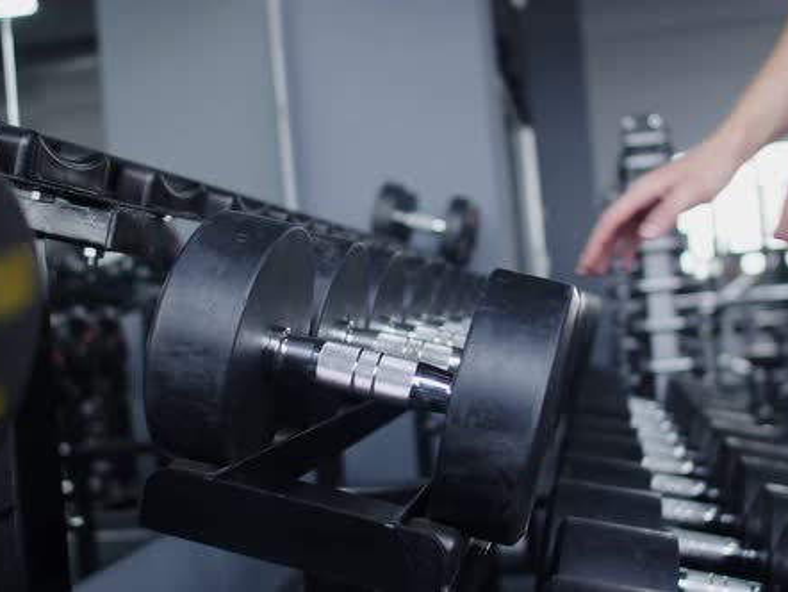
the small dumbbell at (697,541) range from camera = 1153 mm
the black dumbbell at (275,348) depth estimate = 833 mm
